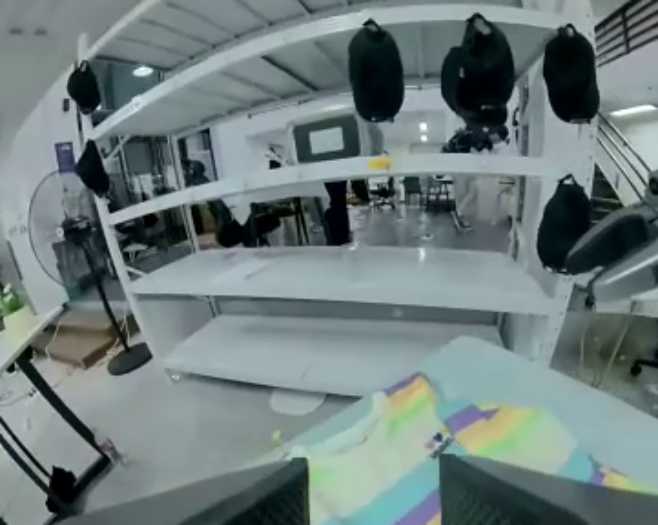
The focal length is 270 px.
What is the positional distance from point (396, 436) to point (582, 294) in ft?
5.71

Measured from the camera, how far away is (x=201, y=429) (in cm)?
113.0

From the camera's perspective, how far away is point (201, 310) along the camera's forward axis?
6.670 ft

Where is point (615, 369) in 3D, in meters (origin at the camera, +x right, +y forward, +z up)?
(1.652, 0.996, -0.526)

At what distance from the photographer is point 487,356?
43.5 cm

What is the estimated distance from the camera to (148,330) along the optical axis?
1434mm

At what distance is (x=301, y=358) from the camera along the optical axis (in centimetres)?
132.1

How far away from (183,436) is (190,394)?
0.32m

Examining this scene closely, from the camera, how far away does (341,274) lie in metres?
1.07

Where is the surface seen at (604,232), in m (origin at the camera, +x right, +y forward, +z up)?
(0.276, 0.205, 0.048)

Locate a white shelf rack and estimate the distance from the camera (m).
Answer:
(349, 283), 0.978 m

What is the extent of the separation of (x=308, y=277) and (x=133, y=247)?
473.5 cm

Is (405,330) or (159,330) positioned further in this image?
(159,330)

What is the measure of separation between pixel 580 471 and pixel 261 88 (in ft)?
5.14

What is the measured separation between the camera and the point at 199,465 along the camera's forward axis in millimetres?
923

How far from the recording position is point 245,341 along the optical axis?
61.08 inches

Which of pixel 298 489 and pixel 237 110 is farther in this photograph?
pixel 237 110

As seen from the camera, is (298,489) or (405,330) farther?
(405,330)
